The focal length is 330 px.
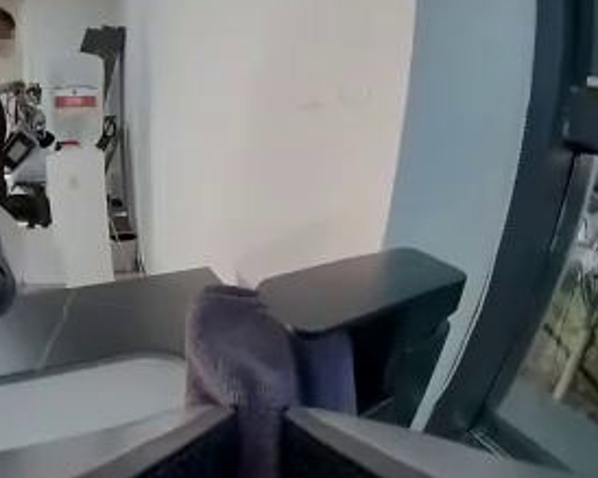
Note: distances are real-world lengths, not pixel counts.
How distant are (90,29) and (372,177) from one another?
293.9 cm

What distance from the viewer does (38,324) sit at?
0.34 metres

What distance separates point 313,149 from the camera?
0.34 metres

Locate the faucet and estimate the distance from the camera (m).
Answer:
[361,306], 0.123 m

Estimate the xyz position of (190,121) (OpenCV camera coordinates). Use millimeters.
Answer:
(-252, -282, 730)

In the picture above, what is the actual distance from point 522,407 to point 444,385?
0.28 meters

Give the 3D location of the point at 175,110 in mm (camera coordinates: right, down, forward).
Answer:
(-342, -366, 854)

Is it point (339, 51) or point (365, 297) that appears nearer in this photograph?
point (365, 297)

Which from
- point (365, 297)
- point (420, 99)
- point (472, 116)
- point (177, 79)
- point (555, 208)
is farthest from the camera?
point (177, 79)

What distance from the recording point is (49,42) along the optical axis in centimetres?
262.7

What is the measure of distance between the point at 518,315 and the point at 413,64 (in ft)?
1.48

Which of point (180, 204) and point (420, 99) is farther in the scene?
point (180, 204)

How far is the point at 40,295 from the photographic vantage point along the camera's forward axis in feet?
1.29

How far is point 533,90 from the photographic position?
0.33 meters

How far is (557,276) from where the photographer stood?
0.48 meters

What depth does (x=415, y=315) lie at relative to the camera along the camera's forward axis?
0.442ft

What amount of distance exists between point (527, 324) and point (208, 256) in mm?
634

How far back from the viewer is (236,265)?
1.824ft
